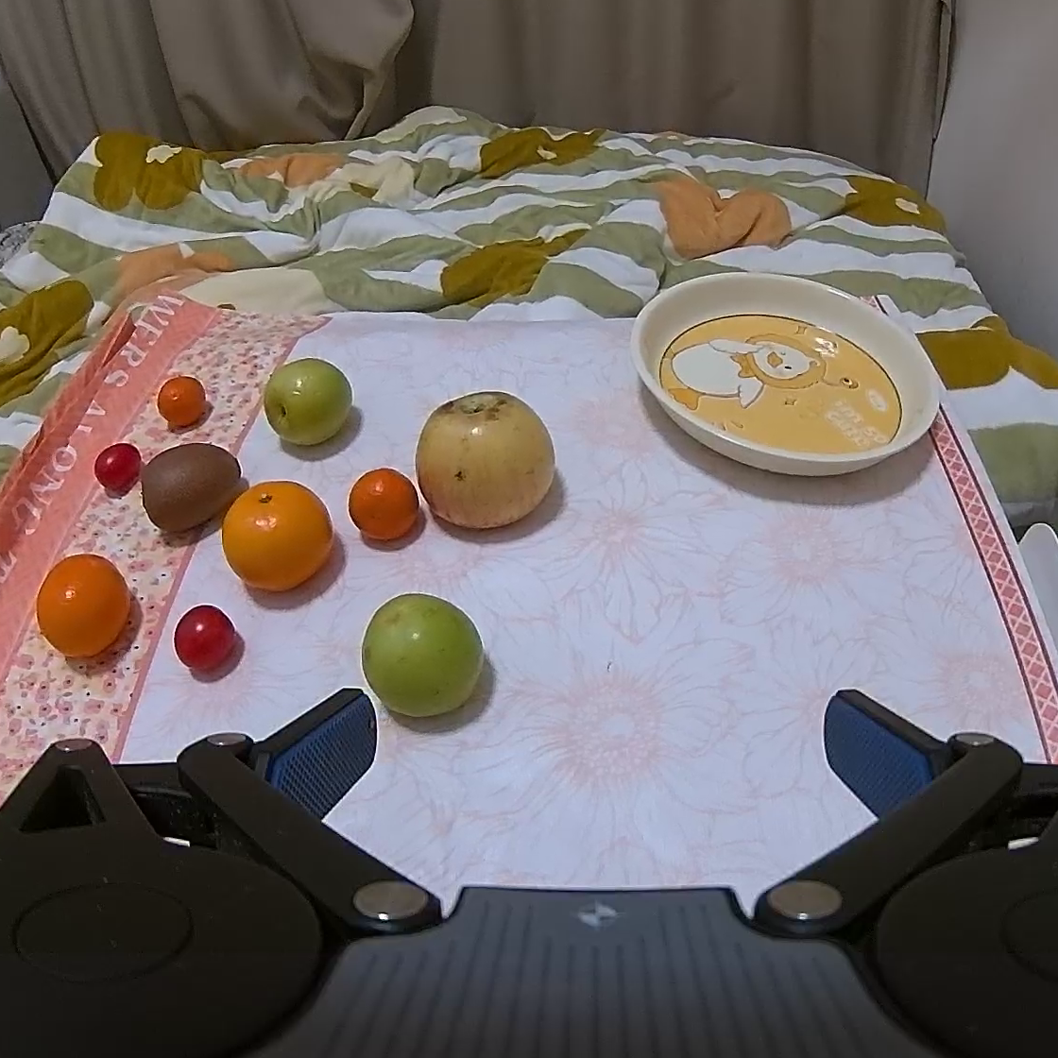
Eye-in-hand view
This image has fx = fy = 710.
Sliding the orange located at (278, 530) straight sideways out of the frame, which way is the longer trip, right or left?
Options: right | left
right
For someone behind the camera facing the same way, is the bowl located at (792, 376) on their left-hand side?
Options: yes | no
no
